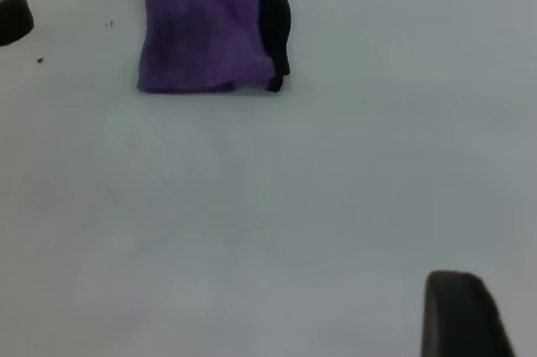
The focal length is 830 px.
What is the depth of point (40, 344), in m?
0.478
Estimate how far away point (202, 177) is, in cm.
53.3
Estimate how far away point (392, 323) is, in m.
0.481
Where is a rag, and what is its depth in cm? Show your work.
Location: (210, 25)
Opposite edges: (146, 9), (291, 18)
Size in pixels = sqrt((291 - 146)^2 + (18 - 9)^2) = 145 px
Real size ≈ 10.4 cm
Depth = focal length * real size / size in pixels = 830 * 10.4 / 145 = 59.5 cm
